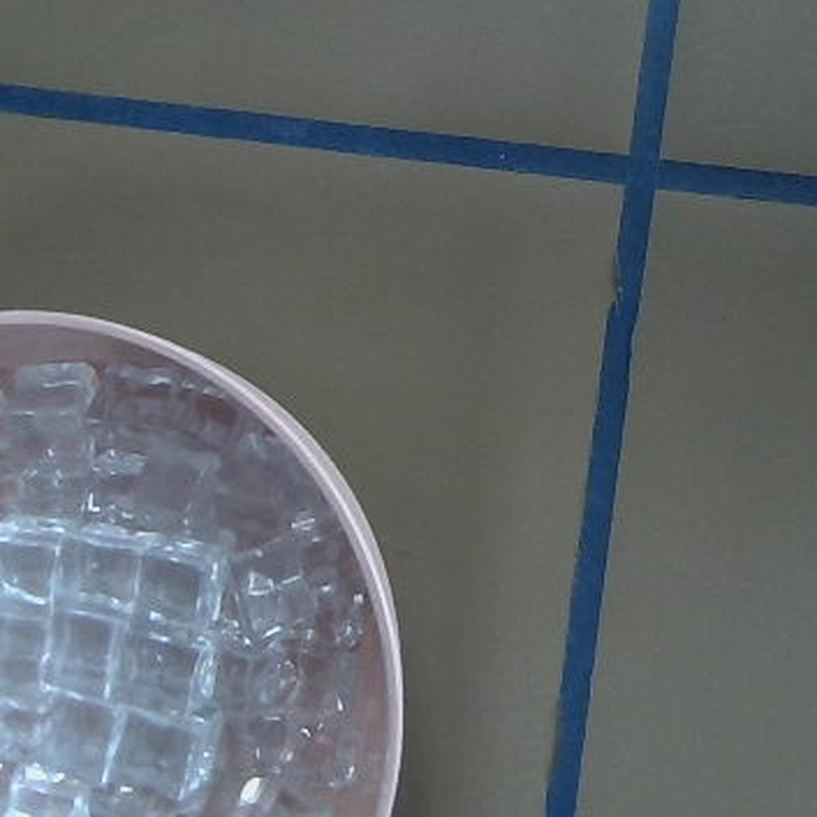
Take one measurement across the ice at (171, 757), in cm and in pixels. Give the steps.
Physical size ~ 3.0 cm
Endpoints: (114, 754), (216, 760)
Apparent size = sqrt((216 - 114)**2 + (760 - 754)**2) = 102 px
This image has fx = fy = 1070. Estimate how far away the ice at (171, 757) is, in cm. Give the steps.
Distance = focal length * physical size / apparent size = 1070 * 3.0 / 102 = 31.5 cm
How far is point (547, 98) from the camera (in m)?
0.37
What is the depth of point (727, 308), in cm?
36.0
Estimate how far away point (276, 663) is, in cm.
32.1
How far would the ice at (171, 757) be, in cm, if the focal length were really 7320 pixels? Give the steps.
Distance = focal length * physical size / apparent size = 7320 * 3.0 / 102 = 215.3 cm
